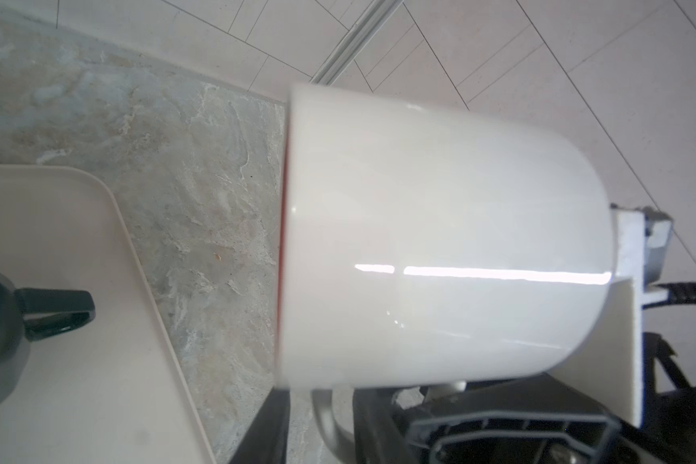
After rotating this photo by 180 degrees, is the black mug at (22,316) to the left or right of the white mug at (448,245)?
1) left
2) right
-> 2)
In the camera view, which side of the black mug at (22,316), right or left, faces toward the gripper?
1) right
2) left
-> 1)
